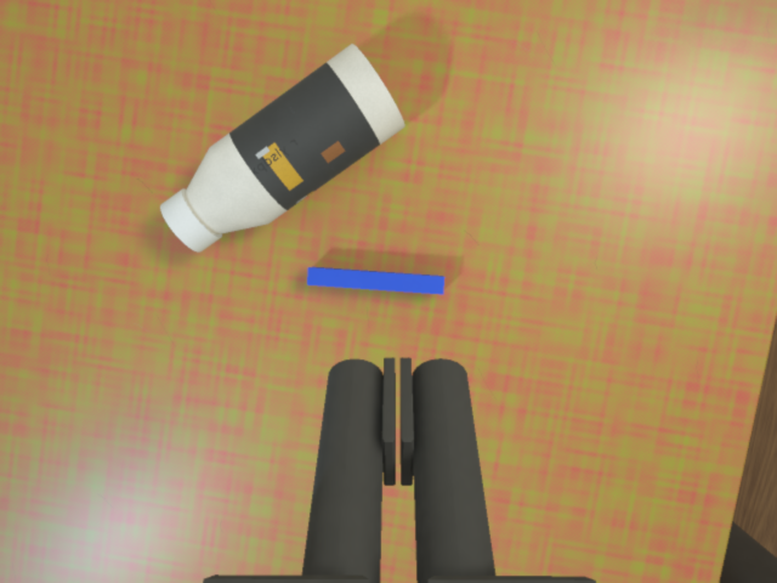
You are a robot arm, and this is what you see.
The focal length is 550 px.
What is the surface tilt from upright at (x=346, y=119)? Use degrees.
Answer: 66
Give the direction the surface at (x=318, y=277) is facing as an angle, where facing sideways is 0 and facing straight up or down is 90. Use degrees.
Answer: 90
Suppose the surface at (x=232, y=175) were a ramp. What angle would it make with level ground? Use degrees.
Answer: 1
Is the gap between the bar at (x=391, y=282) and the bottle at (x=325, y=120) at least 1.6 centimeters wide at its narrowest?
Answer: Yes
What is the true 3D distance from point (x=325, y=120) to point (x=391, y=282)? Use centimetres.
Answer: 8.6
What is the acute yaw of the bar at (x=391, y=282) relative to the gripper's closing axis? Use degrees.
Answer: 4
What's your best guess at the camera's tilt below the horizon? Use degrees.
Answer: 85
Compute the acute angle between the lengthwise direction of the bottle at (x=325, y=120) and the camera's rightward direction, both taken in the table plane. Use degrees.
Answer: 35
